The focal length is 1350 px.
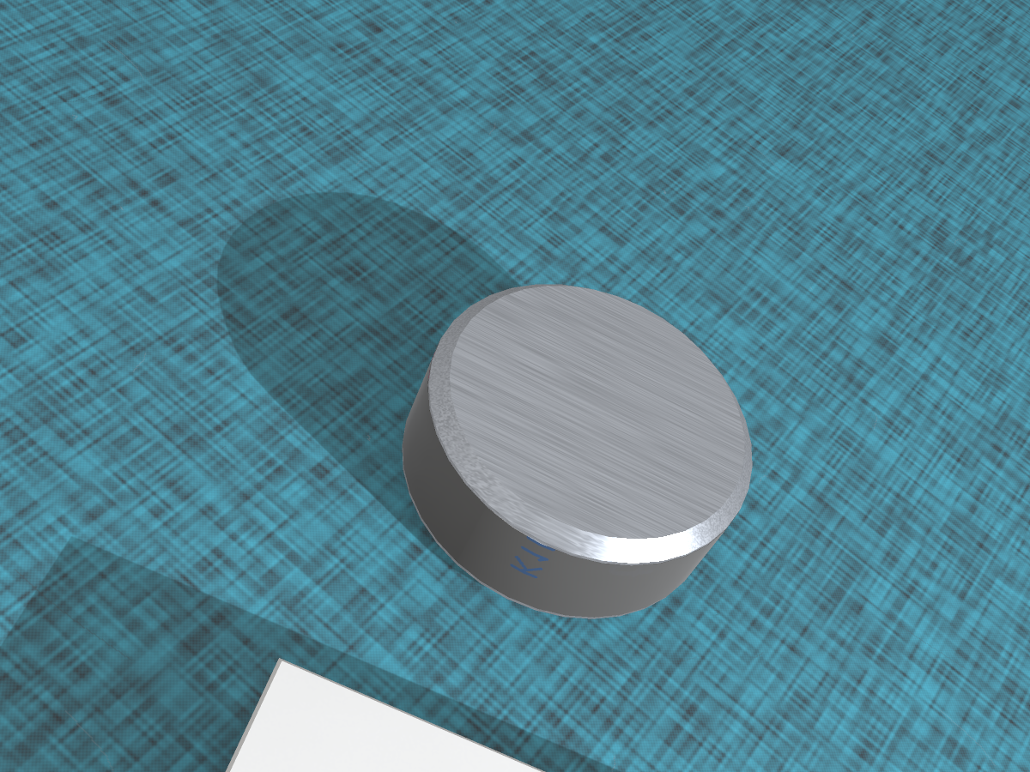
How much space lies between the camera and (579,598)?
0.320m

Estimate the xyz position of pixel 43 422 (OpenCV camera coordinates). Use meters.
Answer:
(-0.112, 0.009, 0.321)

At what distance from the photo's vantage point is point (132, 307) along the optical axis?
350 mm

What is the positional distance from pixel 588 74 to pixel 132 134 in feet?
0.540

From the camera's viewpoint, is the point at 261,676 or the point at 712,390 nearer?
the point at 261,676

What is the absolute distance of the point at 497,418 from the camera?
31.8 centimetres

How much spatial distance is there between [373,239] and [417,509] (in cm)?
9.5

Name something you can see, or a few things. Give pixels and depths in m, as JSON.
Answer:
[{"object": "can", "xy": [574, 450], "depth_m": 0.320}]

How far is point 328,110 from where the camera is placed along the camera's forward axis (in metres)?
0.420

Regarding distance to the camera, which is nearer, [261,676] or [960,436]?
[261,676]

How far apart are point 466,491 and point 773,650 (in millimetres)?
96

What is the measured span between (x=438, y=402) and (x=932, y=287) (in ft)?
0.709

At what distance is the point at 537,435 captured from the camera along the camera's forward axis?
1.047 feet

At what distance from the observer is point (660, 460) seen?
0.326 meters

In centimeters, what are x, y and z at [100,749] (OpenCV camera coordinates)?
(-8.5, 7.5, 27.8)

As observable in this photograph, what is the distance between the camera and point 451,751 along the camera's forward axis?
0.888 feet

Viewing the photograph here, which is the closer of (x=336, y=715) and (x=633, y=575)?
(x=336, y=715)

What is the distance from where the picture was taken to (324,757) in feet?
0.859
